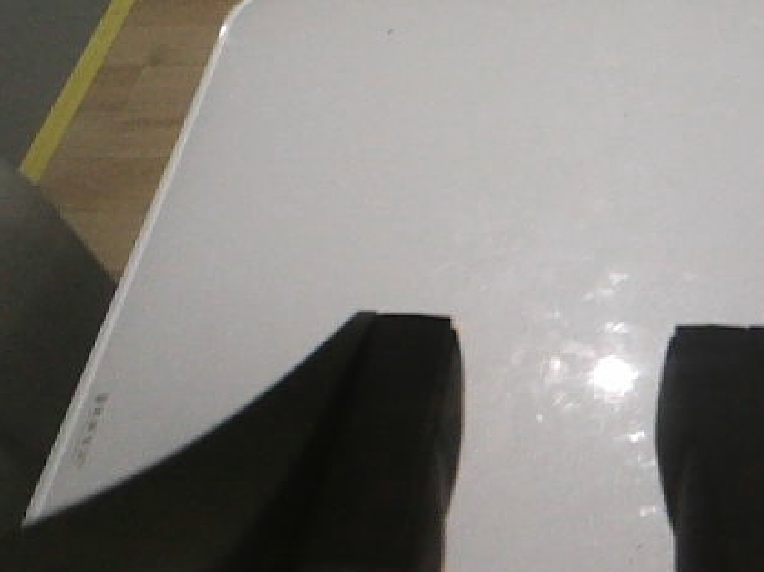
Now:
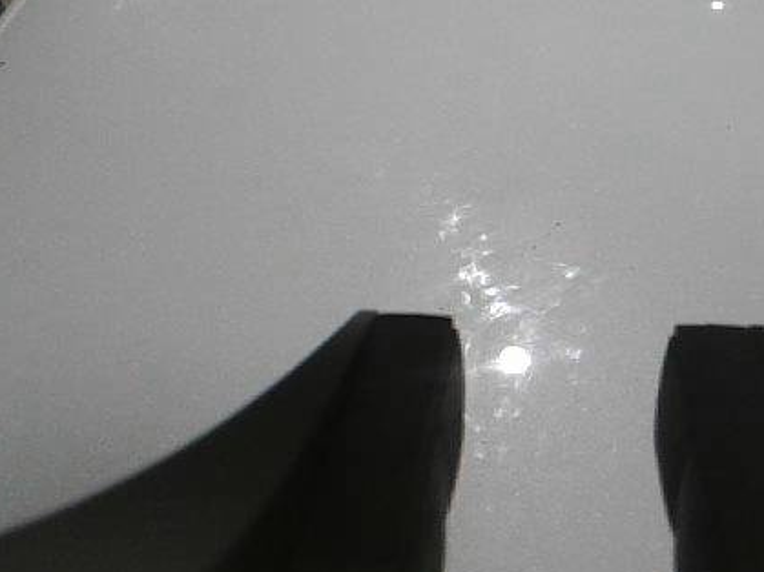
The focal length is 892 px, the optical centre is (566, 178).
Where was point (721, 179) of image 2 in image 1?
out of view
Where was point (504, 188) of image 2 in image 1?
[581, 508]
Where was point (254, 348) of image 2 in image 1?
out of view
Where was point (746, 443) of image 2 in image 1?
on the gripper
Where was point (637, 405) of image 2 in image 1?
out of view
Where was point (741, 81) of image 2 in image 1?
out of view
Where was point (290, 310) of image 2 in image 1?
out of view
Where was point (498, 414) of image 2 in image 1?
out of view
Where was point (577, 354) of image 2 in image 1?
out of view
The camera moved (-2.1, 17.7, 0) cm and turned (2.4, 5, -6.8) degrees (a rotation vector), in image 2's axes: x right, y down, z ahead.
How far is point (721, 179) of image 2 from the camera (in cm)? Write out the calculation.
In image 1: out of view, so can't triangulate
Depth ≈ 45.3 cm
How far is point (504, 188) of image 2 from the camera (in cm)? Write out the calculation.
In image 1: (581, 508)
Lens distortion: small
Without the rotation = (581, 508) rotated by (-2.4, -5, 6.8) degrees = (461, 547)
Parallax in y = 547 - 188 = 359 px
Pixels from centre = 547 - 178 = 369 px
Depth = (focal length * move down - pixels from centre * move ahead) / parallax = (892 * 17.7 - 369 * 0) / 359 = (15788.4 - 0) / 359 = 15788.4 / 359 = 44.0 cm
